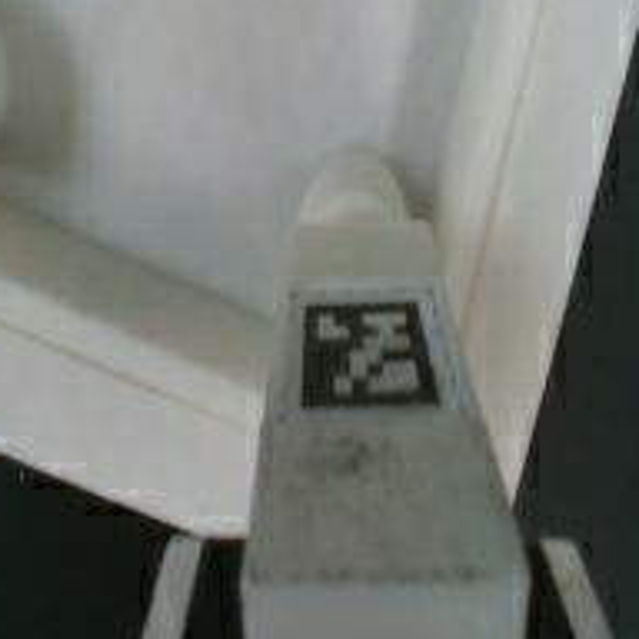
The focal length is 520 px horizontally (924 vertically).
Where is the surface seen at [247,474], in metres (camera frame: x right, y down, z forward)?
(-0.018, 0.022, 0.134)

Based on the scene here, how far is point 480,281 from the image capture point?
0.121 metres

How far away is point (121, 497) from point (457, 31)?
0.109 meters

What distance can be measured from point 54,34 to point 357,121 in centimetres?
7.9

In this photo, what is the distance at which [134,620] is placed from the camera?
0.179 metres

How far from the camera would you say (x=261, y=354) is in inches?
5.47

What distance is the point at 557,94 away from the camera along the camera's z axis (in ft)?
0.365

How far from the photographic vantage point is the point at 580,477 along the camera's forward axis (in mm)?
163

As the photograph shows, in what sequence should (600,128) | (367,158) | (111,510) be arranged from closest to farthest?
(600,128) → (367,158) → (111,510)

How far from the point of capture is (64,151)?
0.468 ft

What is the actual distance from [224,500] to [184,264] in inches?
1.54

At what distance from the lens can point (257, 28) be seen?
13.4 cm

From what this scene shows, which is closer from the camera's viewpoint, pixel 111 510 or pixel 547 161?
pixel 547 161

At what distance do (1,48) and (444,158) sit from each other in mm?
116

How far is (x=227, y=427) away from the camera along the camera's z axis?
132 millimetres

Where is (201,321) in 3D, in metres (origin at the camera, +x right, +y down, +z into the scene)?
(-0.031, 0.000, 0.140)

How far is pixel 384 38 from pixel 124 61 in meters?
0.067

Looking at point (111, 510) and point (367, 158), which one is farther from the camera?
point (111, 510)

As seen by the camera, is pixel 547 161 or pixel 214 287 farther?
pixel 214 287

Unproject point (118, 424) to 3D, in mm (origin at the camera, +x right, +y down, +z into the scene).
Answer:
(-50, 15, 133)

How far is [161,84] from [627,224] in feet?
0.423

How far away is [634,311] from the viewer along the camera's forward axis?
15.1cm

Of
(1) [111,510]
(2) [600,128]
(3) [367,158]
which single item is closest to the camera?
(2) [600,128]
